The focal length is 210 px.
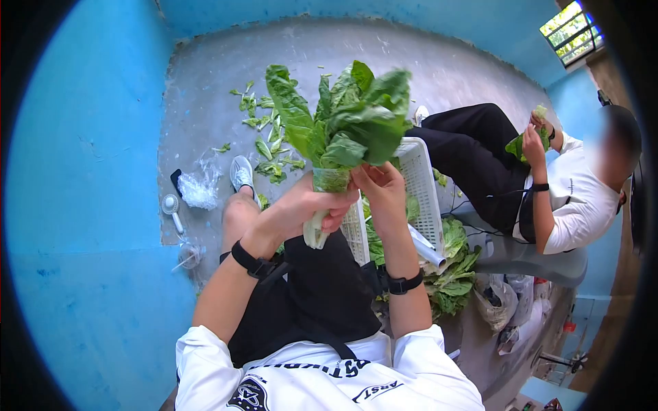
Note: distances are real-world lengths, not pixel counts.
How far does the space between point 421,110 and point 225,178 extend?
1.182m

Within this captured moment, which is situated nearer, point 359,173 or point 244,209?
point 359,173

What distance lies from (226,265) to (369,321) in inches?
13.74

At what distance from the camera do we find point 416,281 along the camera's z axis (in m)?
0.323

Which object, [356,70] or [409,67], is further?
[409,67]

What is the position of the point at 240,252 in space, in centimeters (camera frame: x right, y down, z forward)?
(-12.7, 6.7, 28.7)

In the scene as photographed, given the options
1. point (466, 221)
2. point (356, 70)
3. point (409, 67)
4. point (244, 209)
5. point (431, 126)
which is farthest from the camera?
point (409, 67)

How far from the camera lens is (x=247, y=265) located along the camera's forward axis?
0.286 metres

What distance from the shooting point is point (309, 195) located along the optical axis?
0.849 ft

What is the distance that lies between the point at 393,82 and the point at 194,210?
3.262ft

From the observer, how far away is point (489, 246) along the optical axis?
1.155 metres

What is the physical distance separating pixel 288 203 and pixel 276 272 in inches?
5.40

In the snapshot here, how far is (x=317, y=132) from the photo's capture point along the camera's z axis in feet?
0.800

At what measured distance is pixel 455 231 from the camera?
0.807 metres

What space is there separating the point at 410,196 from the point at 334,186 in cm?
78.1

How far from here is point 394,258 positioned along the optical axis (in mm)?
322

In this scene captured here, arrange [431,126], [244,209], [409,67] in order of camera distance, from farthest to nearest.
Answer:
[409,67] > [431,126] > [244,209]

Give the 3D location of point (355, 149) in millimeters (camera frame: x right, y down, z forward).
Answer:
(30, -59, 209)

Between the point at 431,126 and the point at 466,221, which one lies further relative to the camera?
the point at 431,126

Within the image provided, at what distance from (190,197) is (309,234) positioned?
0.806 m

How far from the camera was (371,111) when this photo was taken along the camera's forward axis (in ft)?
0.623

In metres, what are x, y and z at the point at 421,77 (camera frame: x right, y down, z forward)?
(0.698, -0.944, 1.214)

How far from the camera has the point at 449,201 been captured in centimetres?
115.2
